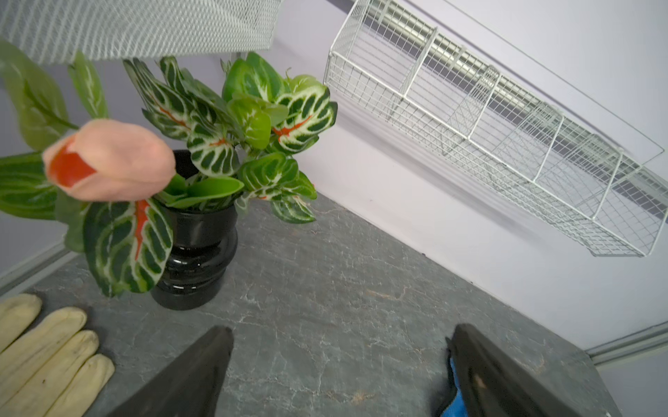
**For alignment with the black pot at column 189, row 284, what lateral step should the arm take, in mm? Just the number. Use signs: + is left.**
+171

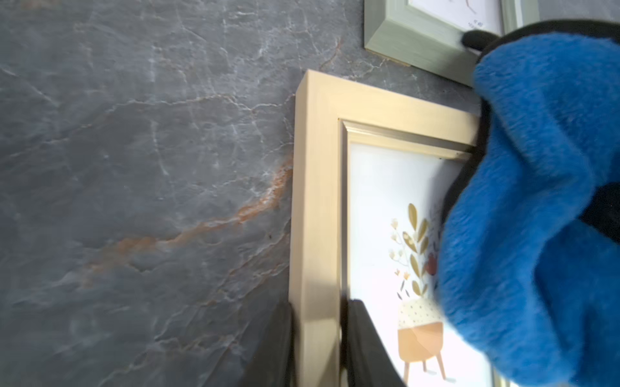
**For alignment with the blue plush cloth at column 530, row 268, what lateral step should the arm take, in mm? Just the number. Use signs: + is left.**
-88

